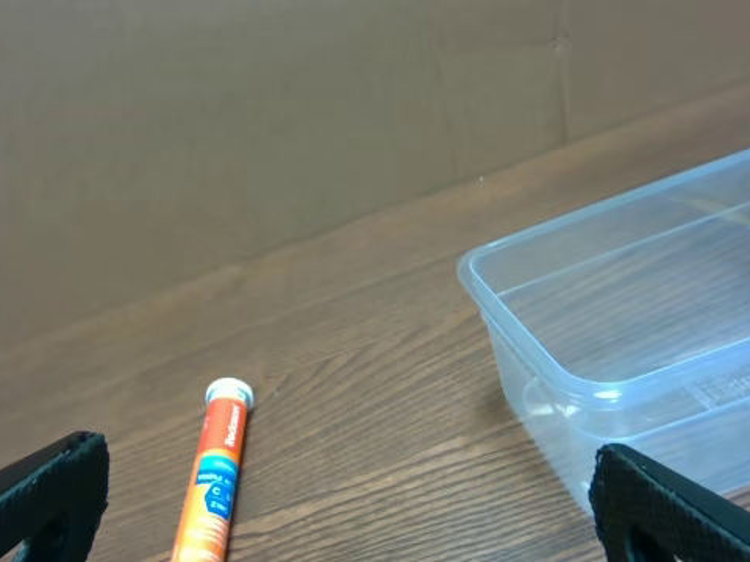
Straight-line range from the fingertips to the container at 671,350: 11.6 inches.
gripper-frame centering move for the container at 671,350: Right 7.9 inches; down 4.0 inches.
